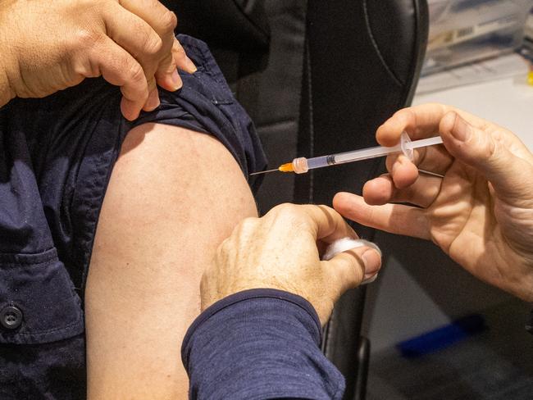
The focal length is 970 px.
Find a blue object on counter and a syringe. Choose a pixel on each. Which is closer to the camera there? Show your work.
Blue object on counter: pixel (443, 337), depth ≈ 117.3 cm
Syringe: pixel (355, 155), depth ≈ 79.8 cm
Compare the depths: 79.8 < 117.3
Closer: syringe
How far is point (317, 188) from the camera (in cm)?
97.3
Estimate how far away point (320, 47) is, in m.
0.93
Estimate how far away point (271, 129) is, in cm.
95.8
